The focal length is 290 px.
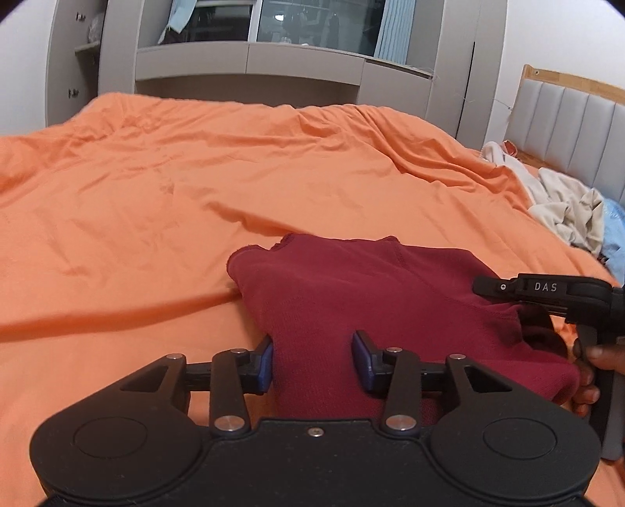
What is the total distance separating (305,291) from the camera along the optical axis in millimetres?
185

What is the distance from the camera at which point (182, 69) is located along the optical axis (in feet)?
4.143

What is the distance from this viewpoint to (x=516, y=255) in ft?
1.379

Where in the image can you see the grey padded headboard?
(566, 117)

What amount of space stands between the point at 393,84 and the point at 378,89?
107 millimetres

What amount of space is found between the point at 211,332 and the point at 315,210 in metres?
0.272

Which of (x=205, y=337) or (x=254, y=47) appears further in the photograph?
(x=254, y=47)

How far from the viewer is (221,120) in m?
0.808

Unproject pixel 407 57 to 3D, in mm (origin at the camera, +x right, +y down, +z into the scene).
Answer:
(690, -1615, 1717)

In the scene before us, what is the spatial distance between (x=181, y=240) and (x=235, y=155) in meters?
0.379

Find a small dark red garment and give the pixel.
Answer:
[352, 296]

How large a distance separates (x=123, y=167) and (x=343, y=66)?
1.421 metres

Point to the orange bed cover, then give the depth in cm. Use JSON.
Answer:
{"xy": [156, 187], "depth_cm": 44.7}

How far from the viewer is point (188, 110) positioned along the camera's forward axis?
87.0 cm

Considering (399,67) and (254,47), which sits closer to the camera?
(254,47)

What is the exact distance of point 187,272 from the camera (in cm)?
29.2

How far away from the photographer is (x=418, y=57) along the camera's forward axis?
1.583 meters

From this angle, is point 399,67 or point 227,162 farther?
point 399,67

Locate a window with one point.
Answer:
[274, 39]

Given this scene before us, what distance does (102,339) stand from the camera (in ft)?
0.511

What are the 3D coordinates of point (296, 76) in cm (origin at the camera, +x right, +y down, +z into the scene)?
(-11.6, -110.7, 141.3)
